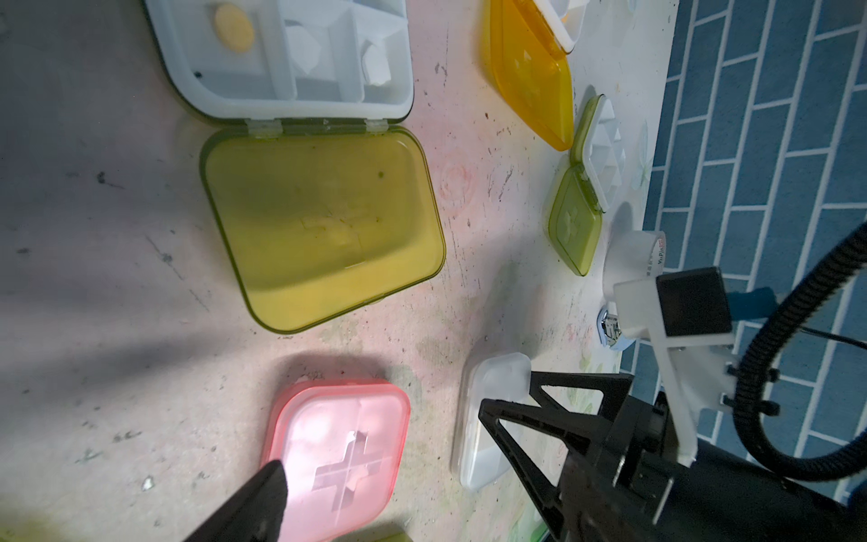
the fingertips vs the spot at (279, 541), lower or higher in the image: higher
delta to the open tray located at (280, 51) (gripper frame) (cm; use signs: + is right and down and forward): (-5, -11, 6)
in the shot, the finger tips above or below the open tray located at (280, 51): below
